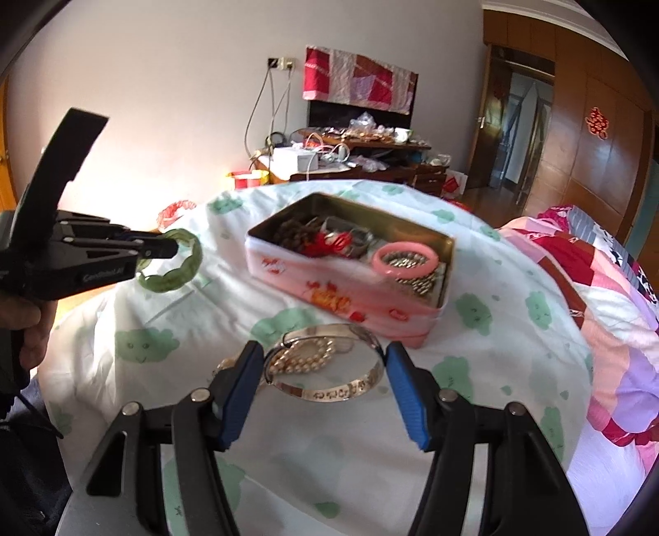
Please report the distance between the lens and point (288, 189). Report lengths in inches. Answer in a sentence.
From the lens, point (288, 189) is about 17 inches away.
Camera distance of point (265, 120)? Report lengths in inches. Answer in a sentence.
Point (265, 120) lies at roughly 51 inches from the camera.
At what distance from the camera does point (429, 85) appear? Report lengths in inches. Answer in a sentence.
The depth of point (429, 85) is 62 inches.
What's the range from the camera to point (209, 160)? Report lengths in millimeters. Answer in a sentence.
The distance from the camera to point (209, 160) is 1283 millimeters.
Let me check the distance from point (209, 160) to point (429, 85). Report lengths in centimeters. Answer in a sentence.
Point (209, 160) and point (429, 85) sit about 194 centimeters from each other.
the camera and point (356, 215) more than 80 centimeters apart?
No.
